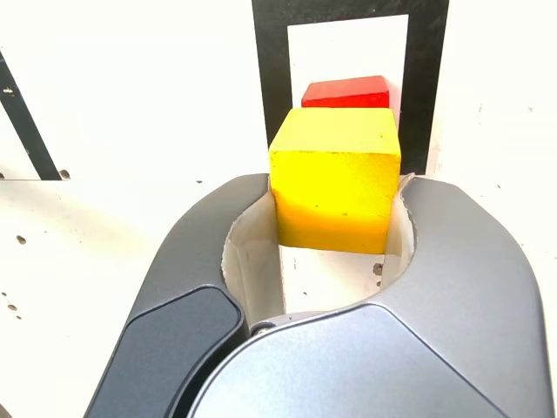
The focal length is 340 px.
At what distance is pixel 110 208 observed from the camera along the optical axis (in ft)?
0.894

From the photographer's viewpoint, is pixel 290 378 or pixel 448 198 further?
pixel 448 198

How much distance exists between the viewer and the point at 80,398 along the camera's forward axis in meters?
0.465

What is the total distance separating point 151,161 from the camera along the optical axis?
0.242m

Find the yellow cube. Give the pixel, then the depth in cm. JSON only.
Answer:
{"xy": [336, 174], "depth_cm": 10.0}

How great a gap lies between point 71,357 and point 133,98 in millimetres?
352

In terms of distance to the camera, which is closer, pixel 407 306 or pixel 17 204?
pixel 407 306

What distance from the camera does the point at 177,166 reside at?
240 mm

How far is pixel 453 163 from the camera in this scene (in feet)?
0.665

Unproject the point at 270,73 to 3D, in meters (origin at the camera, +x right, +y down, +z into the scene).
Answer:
(-0.003, -0.078, 0.196)

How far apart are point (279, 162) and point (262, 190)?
0.010 metres

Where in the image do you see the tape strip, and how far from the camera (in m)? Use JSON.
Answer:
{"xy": [22, 122], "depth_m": 0.245}

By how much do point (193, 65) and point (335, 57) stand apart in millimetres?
83

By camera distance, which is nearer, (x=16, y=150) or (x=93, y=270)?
(x=16, y=150)

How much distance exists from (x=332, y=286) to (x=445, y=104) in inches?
6.10

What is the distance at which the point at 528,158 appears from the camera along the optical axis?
193 millimetres

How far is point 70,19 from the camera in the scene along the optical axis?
0.201 metres

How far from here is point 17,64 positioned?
22.2 cm

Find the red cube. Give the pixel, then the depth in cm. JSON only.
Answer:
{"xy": [346, 91], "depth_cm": 16.4}

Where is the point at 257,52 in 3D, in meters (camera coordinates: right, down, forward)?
(-0.011, -0.089, 0.191)
